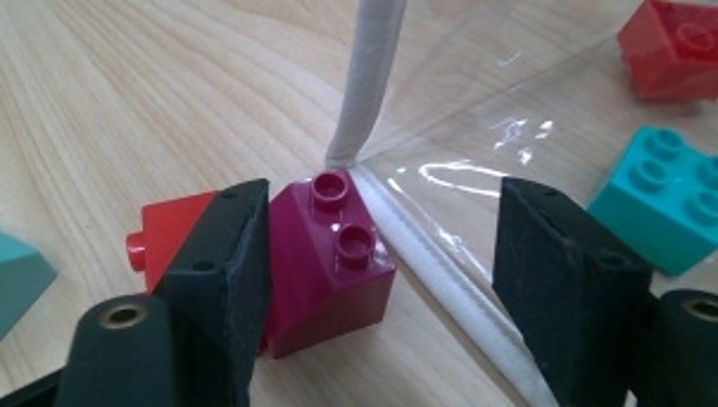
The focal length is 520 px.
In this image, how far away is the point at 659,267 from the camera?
15.4cm

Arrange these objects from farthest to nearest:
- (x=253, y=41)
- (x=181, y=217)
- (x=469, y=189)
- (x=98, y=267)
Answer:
1. (x=253, y=41)
2. (x=469, y=189)
3. (x=98, y=267)
4. (x=181, y=217)

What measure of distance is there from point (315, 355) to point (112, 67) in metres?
0.13

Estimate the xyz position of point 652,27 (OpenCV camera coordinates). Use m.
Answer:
(0.104, -0.063, 0.184)

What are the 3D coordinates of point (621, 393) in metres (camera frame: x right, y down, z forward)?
(0.038, 0.027, 0.077)

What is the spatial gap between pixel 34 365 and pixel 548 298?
122 millimetres

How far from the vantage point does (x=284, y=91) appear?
18.9 cm

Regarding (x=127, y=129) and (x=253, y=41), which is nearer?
(x=127, y=129)

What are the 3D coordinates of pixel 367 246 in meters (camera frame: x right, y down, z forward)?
(0.002, 0.010, 0.120)

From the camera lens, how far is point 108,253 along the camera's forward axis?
14.6 cm

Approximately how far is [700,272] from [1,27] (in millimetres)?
265

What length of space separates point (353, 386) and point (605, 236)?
0.249ft

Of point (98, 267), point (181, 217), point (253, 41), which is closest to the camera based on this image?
point (181, 217)

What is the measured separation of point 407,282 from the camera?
5.82 inches

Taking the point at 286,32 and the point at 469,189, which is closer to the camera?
the point at 469,189

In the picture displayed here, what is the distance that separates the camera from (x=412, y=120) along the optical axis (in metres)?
0.18

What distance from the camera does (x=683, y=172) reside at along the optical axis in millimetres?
150

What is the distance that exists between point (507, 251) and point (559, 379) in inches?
1.01

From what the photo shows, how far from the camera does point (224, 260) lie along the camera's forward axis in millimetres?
71

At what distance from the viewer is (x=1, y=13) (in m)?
0.20

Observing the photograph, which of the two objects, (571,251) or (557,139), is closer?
(571,251)

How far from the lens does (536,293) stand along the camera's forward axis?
0.09 meters

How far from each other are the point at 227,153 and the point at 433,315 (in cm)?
8.4
